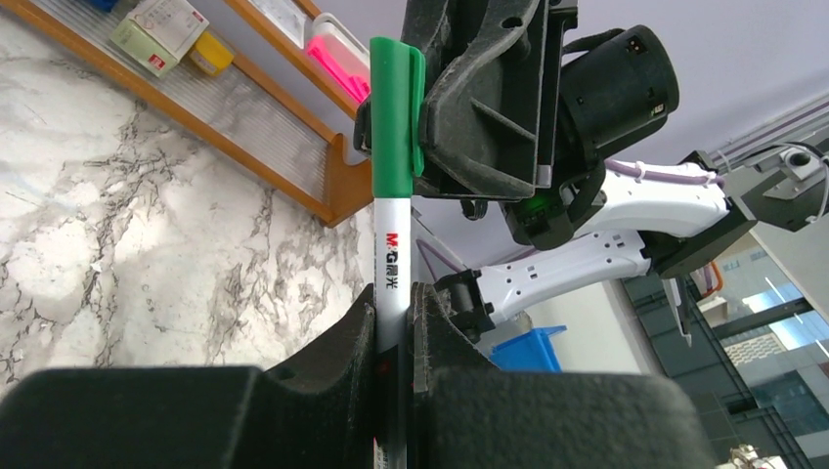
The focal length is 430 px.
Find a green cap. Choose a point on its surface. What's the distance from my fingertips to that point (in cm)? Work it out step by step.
Where the fingertips would meet: at (397, 292), depth ≈ 14.9 cm
Green cap: at (398, 63), depth ≈ 11.0 cm
Forward = object depth − fingertip depth = 11.0 − 14.9 = -3.9 cm
Right of the fingertips ≈ 0.2 cm
Down from the fingertips ≈ -6.4 cm
Distance = √(forward² + right² + down²) = √((-3.9)² + 0.2² + (-6.4)²) = 7.5 cm
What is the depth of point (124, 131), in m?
0.395
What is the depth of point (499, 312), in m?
0.517
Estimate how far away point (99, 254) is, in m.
0.326
